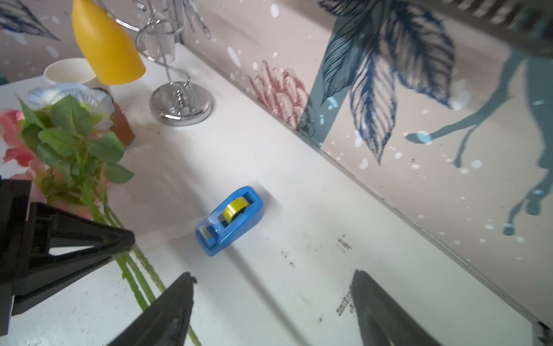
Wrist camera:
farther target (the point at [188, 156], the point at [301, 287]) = point at [188, 156]
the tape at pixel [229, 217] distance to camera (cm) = 32
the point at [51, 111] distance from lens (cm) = 22
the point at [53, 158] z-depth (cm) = 20
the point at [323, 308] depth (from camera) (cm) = 31
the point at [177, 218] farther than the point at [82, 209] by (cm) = 14
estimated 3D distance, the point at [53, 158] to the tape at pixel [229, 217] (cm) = 21
